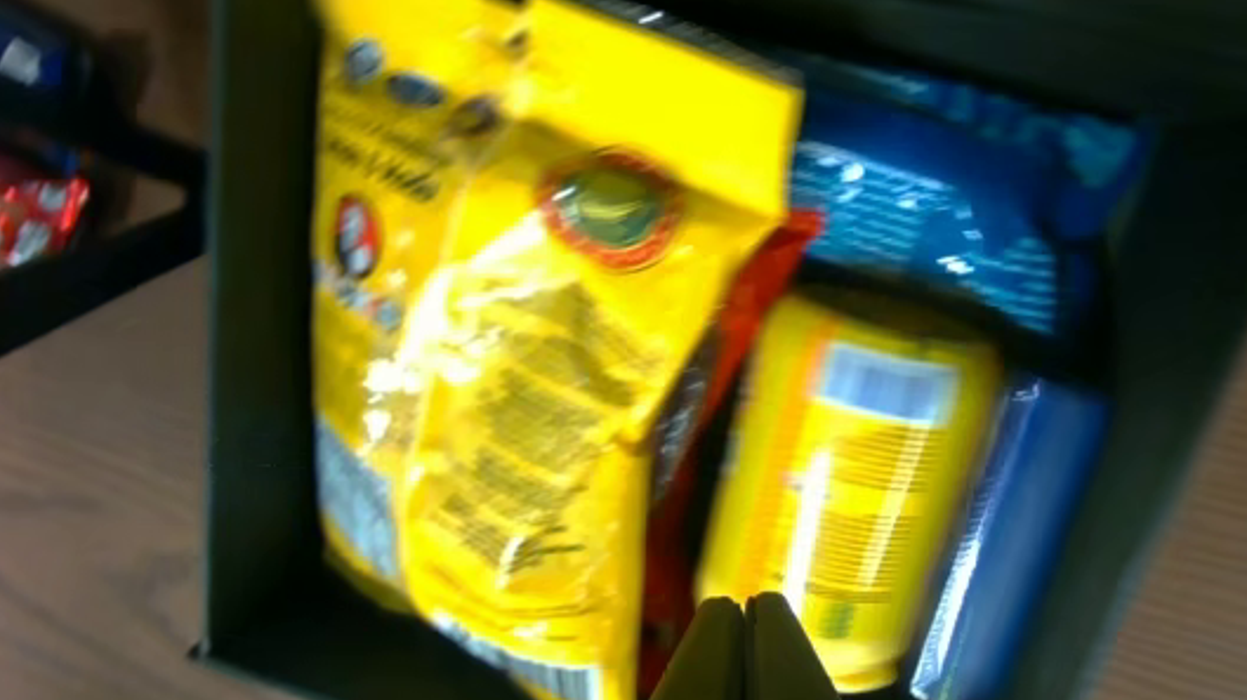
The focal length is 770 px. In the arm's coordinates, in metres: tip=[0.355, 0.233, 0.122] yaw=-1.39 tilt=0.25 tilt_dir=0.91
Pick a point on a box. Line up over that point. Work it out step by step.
Box: at (1229, 45)
Spot straight below the gripper: (795, 448)
Error right in the picture ≈ 0.066 m
Error up in the picture ≈ 0.077 m
Picture right, in the arm's axes = (cos(yaw), sin(yaw)) = (cos(-1.39), sin(-1.39)) = (0.180, -0.984)
Picture up, in the arm's axes = (-sin(yaw), cos(yaw)) = (0.984, 0.180)
Move = error right × picture right + error up × picture up = 0.066 × (0.180, -0.984) + 0.077 × (0.984, 0.180) = (0.088, -0.051) m
New position = tip + move = (0.355, 0.233) + (0.088, -0.051) = (0.443, 0.182) m
Length of the move = √(0.088² + (-0.051)²) = 0.102 m
Lined up to begin with (within 0.02 m)? 0.102 ≥ 0.02, so no
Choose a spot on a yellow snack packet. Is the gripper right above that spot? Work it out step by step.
Yellow snack packet: at (628, 192)
Spot straight below the gripper: (795, 448)
Error right in the picture ≈ -0.030 m
Error up in the picture ≈ 0.055 m
Picture right, in the arm's axes = (cos(yaw), sin(yaw)) = (cos(-1.39), sin(-1.39)) = (0.180, -0.984)
Picture up, in the arm's axes = (-sin(yaw), cos(yaw)) = (0.984, 0.180)
Move = error right × picture right + error up × picture up = -0.030 × (0.180, -0.984) + 0.055 × (0.984, 0.180) = (0.049, 0.039) m
New position = tip + move = (0.355, 0.233) + (0.049, 0.039) = (0.404, 0.272) m
Length of the move = √(0.049² + 0.039²) = 0.063 m
Lined up (within 0.02 m)? 0.063 ≥ 0.02, so no
